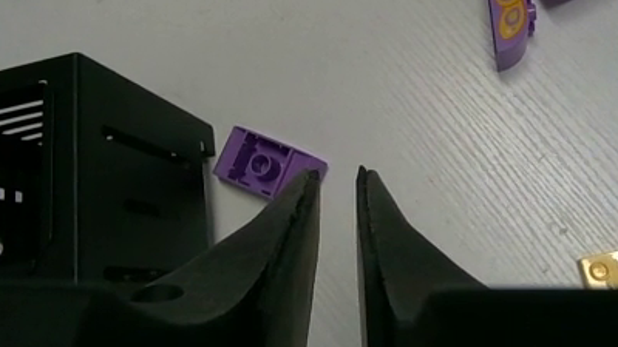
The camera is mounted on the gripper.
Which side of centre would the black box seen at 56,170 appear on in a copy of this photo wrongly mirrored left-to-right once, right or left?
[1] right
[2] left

[1]

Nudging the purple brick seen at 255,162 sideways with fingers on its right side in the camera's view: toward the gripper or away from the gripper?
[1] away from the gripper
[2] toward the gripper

[1]

